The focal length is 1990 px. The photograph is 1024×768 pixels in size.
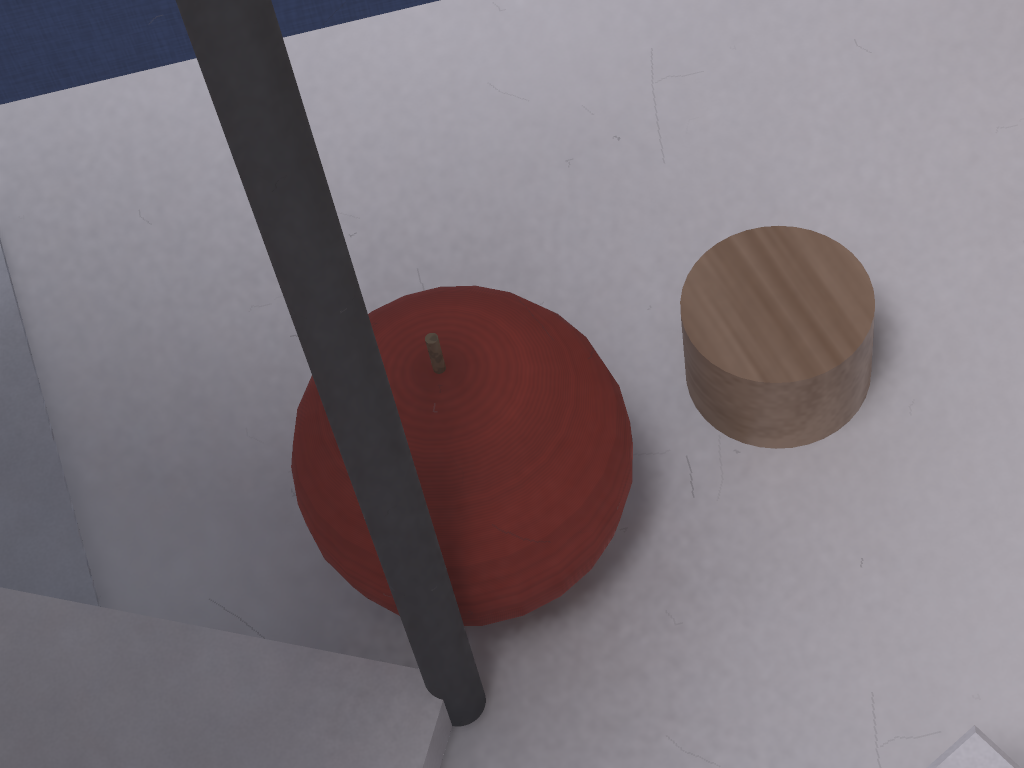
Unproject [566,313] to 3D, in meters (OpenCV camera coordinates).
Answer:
(0.013, -0.016, 0.462)

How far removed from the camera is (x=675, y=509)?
16.93 inches

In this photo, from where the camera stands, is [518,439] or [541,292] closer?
[518,439]

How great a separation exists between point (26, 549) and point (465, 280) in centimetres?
11.8

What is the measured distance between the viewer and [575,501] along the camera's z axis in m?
0.380

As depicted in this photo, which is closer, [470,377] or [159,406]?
[470,377]

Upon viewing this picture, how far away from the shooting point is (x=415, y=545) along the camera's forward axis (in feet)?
1.128

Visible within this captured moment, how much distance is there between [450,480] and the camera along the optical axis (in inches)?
14.65

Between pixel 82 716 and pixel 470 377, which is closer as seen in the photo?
pixel 470 377

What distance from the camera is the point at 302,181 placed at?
0.860 feet

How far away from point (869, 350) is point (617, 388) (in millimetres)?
61

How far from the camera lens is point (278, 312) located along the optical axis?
1.550ft

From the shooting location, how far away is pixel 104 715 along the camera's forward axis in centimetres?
40.2

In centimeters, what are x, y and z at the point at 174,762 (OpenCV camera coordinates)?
(-6.7, 7.5, 39.4)

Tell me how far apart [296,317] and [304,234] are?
0.83 inches

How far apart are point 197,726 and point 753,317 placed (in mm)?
144

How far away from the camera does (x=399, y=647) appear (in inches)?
16.52
